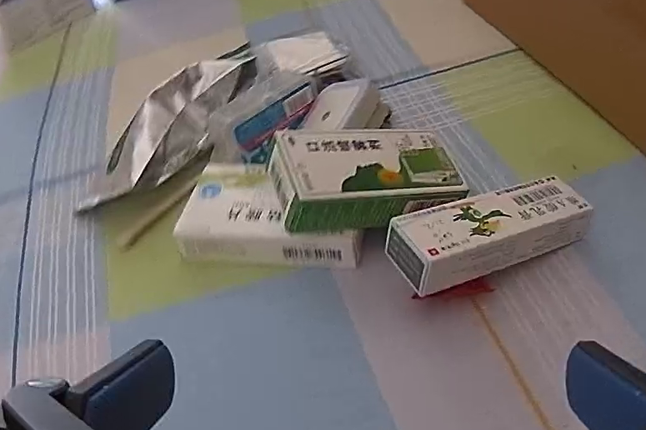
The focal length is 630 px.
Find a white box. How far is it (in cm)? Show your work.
Pixel: (232, 212)
Edge pixels: (265, 263), (270, 180)
Size in the image = √((270 − 265)² + (263 − 180)²) = 83 px
Real size ≈ 6.6 cm
Depth = focal length × real size / size in the image = 630 × 6.6 / 83 = 50.1 cm
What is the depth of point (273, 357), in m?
0.42
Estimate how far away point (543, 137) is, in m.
0.55
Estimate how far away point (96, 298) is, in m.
0.47
